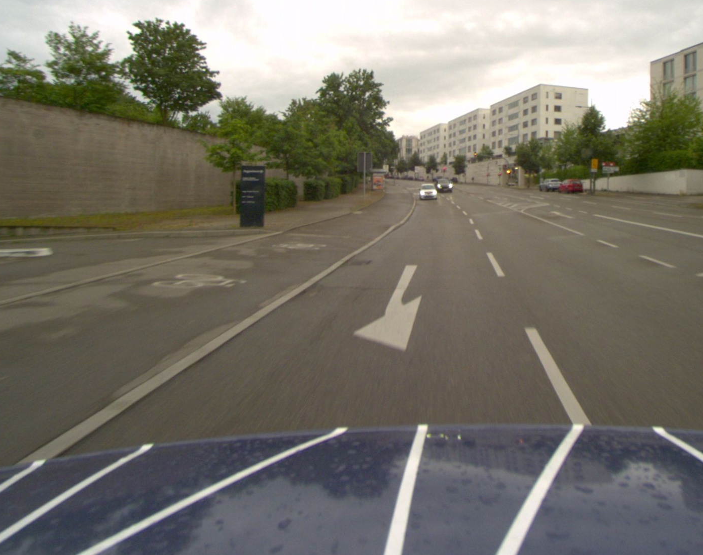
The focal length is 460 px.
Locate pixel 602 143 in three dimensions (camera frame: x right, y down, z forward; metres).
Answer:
(24.27, -12.66, 39.61)

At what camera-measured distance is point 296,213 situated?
25411mm

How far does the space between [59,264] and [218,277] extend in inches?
157

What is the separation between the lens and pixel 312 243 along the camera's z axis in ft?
45.3

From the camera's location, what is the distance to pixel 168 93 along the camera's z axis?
89.3 ft

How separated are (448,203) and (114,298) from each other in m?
31.1

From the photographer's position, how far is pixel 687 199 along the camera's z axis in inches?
1147

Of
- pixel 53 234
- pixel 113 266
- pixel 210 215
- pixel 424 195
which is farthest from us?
pixel 424 195

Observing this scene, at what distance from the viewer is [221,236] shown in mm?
15242

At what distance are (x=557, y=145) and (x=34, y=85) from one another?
6256 centimetres

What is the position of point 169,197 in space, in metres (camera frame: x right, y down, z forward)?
(-9.59, -4.55, 26.47)

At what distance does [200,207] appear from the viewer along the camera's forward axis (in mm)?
28486

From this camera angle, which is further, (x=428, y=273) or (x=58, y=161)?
(x=58, y=161)

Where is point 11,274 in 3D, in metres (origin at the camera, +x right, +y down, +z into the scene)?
(-6.12, -0.19, 9.72)

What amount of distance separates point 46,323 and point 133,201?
19883 millimetres

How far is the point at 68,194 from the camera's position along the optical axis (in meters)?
21.9

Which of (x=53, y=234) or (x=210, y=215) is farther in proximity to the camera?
(x=210, y=215)

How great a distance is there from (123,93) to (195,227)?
11847mm

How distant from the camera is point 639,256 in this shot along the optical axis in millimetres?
9736

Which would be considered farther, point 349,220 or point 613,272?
point 349,220

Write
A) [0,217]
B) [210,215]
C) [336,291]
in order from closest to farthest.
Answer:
[336,291] → [0,217] → [210,215]

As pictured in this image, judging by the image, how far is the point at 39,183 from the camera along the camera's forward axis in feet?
68.7

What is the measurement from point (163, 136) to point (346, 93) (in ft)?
153
